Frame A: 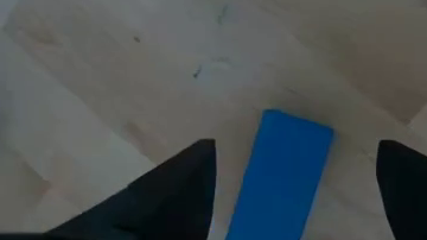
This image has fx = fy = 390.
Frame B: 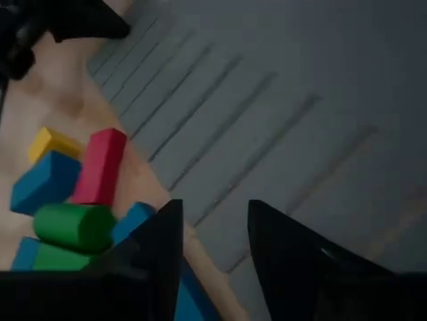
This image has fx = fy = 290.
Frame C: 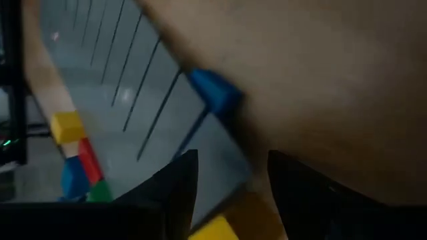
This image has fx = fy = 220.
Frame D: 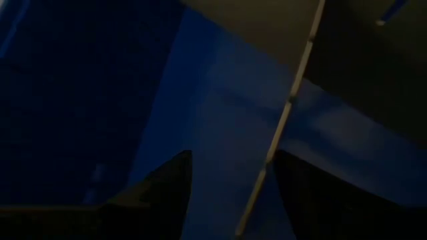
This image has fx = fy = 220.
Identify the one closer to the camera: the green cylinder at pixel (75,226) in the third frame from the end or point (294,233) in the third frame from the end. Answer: Point (294,233) in the third frame from the end is closest.
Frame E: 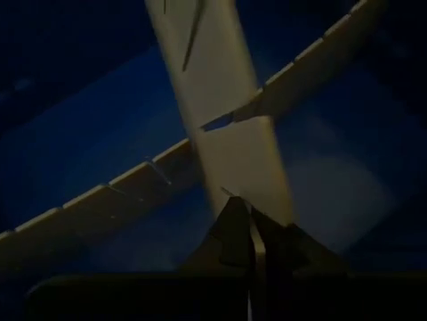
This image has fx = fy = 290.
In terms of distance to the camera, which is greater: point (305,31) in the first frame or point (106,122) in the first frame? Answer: Point (106,122) in the first frame, it's more distant.
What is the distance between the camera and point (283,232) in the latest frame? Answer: 7.5 centimetres from the camera.
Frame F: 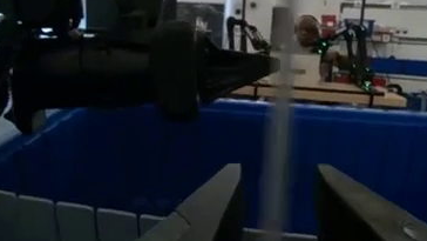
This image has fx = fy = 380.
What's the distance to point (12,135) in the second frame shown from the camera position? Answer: It's roughly 38.1 centimetres from the lens.
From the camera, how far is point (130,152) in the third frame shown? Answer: Depth: 19.4 centimetres.
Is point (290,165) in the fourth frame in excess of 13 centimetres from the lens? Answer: No
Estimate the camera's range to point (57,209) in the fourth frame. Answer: Its depth is about 3.5 centimetres.
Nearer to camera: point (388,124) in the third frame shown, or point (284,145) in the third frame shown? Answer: point (388,124) in the third frame shown
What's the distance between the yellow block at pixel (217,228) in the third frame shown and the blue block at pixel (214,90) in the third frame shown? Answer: roughly 7.4 centimetres
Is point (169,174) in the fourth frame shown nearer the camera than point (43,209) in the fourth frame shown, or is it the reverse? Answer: Point (43,209) in the fourth frame shown.
